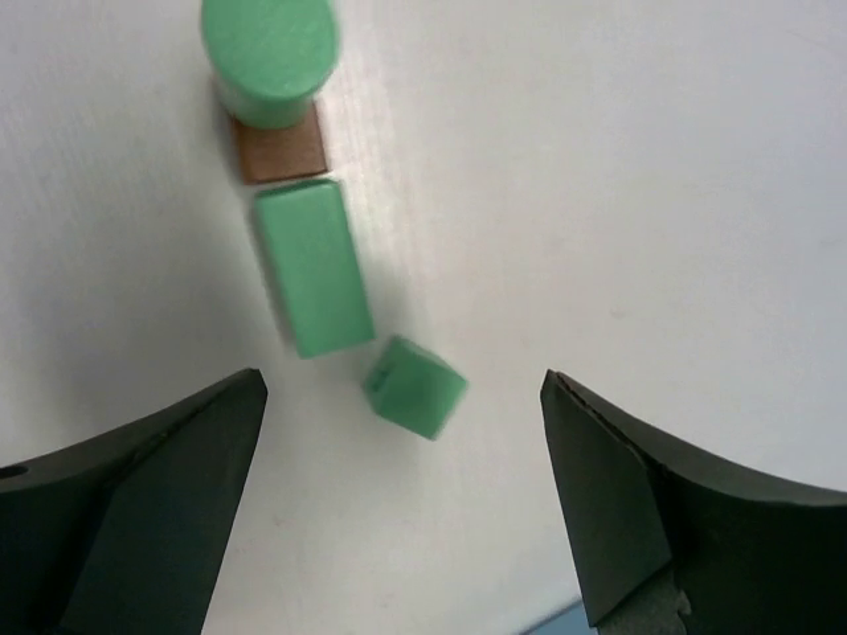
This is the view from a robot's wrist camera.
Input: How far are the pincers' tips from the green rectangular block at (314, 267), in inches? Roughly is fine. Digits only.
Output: 2
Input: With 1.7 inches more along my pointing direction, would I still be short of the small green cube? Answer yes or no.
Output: no
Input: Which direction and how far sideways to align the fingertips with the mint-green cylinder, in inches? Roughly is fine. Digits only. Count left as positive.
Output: 1
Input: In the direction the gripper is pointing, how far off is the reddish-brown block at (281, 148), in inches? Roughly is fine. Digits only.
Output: 3
